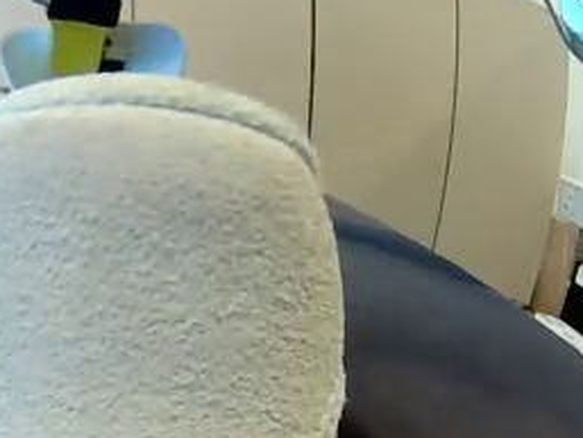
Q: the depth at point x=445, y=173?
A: Somewhere near 252.6 centimetres.
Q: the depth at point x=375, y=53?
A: Somewhere near 231.0 centimetres.
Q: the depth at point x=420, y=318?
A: Somewhere near 34.5 centimetres.
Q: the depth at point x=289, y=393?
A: Somewhere near 5.4 centimetres.
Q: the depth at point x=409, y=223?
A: Somewhere near 256.0 centimetres.
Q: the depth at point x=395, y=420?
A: Somewhere near 21.0 centimetres.
